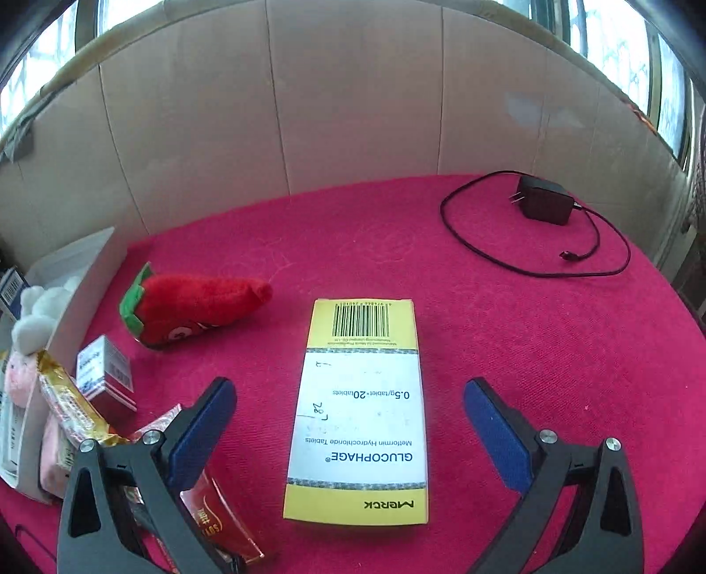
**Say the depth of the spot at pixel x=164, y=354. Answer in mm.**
160 millimeters

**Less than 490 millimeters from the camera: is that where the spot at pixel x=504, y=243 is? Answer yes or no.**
yes

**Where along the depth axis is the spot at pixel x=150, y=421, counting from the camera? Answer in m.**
0.125 meters

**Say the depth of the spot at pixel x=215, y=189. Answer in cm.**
27.6 centimeters

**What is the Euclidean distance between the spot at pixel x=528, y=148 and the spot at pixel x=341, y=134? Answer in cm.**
31.0 centimeters

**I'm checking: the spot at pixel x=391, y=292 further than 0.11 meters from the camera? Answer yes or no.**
yes

